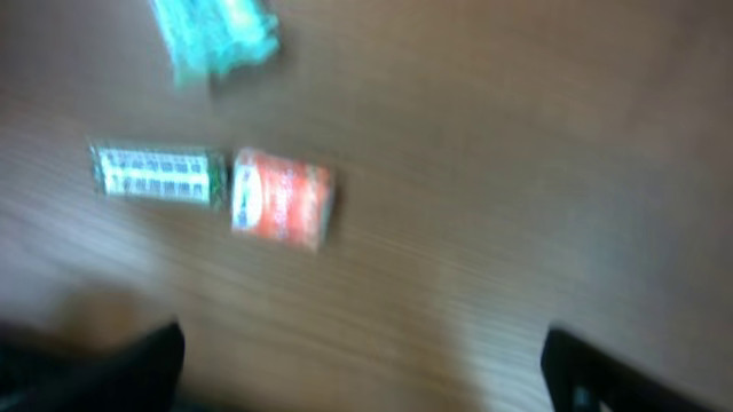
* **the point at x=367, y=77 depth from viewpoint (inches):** 11
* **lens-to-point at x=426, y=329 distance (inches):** 13
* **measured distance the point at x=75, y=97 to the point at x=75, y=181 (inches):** 3
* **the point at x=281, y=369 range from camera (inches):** 14
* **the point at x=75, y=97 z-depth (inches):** 12
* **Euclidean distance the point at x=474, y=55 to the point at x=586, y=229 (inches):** 7
